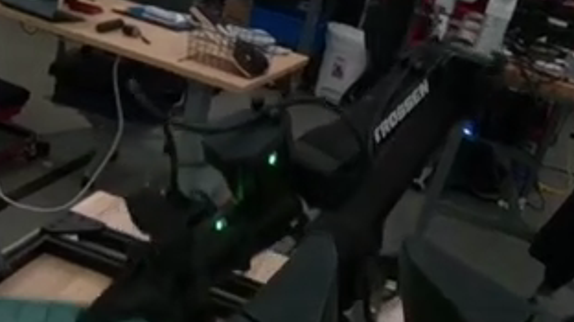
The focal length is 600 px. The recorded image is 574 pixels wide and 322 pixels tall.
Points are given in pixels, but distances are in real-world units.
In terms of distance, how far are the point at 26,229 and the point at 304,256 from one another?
253.9cm

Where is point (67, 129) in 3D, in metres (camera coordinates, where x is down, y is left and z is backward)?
(-0.166, 1.168, -3.226)

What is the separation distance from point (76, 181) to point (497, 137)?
2.199 meters

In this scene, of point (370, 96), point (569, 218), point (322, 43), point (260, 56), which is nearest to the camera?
point (370, 96)

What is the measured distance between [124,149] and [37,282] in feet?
8.161

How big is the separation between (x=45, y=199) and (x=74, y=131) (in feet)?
2.286

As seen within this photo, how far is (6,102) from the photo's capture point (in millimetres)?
2714

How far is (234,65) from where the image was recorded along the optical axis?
85.81 inches

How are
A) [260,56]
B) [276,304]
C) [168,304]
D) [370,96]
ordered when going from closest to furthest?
[276,304], [168,304], [370,96], [260,56]

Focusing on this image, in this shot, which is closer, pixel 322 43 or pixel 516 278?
pixel 516 278

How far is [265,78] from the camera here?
216.5cm

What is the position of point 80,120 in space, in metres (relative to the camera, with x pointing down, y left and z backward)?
(-0.222, 1.136, -3.332)

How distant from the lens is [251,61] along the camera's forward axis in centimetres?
217.6

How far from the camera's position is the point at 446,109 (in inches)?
26.11

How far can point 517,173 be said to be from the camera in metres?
3.053

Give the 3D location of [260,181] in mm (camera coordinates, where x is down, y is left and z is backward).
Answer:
(17, 22, -503)

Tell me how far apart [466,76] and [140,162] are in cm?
259.9

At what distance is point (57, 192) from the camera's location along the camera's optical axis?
2703 mm

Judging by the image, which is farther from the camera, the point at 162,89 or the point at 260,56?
the point at 162,89

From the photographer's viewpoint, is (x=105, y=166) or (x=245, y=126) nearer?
(x=245, y=126)

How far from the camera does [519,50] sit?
100.52 inches

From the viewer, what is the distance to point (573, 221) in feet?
6.442

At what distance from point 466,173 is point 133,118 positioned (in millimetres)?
1650
